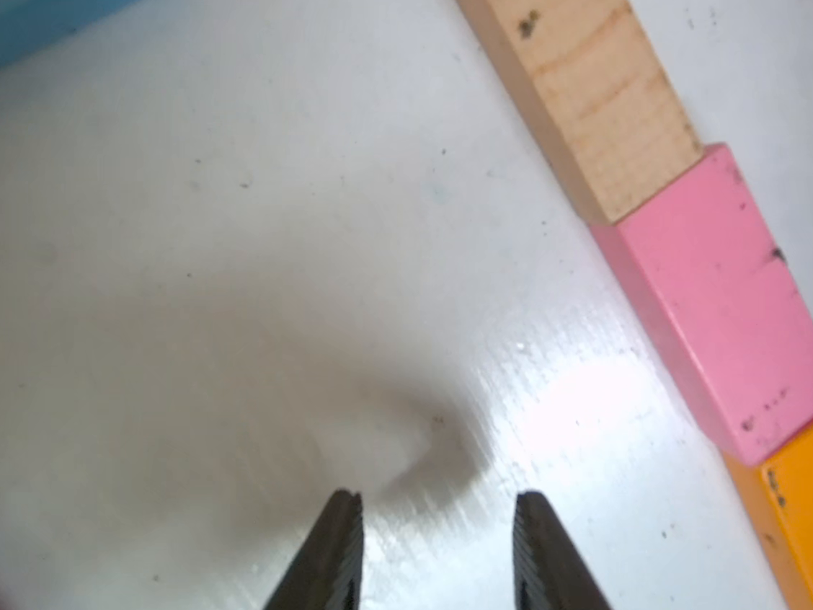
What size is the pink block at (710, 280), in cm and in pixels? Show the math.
Actual size ~ 5.9 cm
Edges: (661, 192), (794, 433)
Size in pixels = sqrt((794 - 661)**2 + (433 - 192)**2) = 275 px
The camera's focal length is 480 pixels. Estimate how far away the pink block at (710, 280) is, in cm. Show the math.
Depth = focal length * actual size / size in pixels = 480 * 5.9 / 275 = 10.3 cm
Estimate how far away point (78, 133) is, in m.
0.087
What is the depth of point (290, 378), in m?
0.097
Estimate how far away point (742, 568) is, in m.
0.118
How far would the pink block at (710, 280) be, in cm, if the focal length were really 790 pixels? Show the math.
Depth = focal length * actual size / size in pixels = 790 * 5.9 / 275 = 16.9 cm
